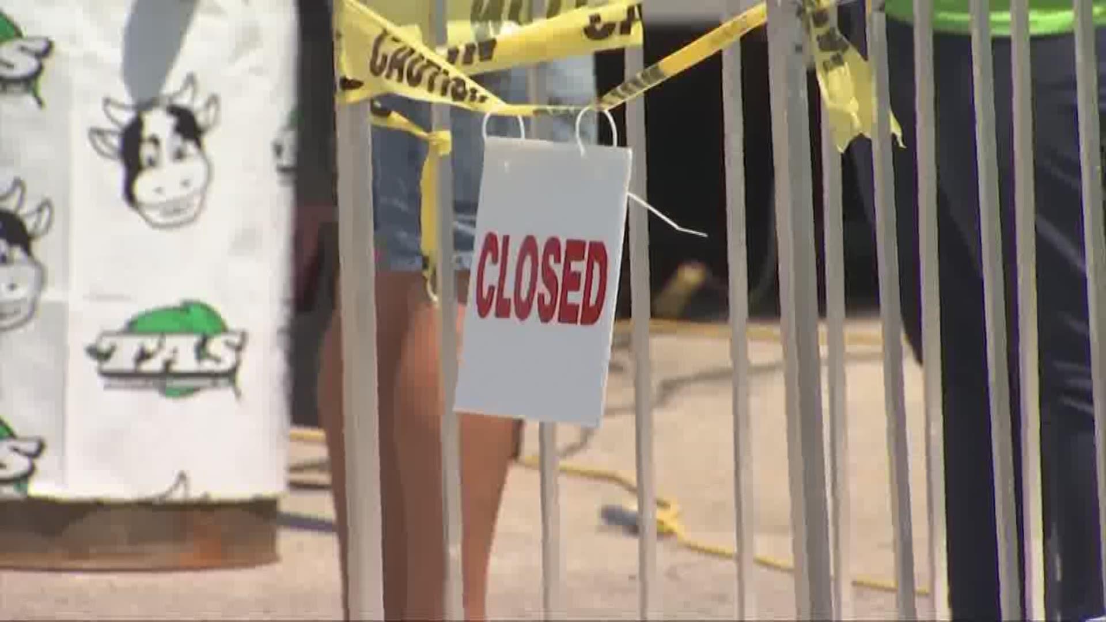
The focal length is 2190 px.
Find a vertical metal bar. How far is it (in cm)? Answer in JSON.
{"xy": [643, 351], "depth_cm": 268.6}
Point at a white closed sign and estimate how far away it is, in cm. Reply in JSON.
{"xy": [544, 281], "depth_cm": 250.4}
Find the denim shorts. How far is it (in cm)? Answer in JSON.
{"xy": [464, 158], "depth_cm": 320.3}
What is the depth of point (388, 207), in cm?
324.9
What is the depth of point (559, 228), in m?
2.50
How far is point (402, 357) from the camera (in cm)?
328.3
